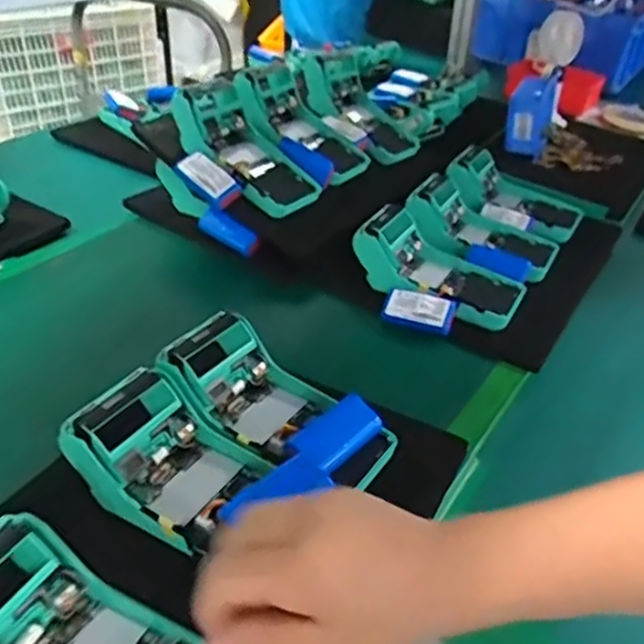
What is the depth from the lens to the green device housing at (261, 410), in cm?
48.0
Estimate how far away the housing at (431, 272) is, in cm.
66.4
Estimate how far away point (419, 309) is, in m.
0.620
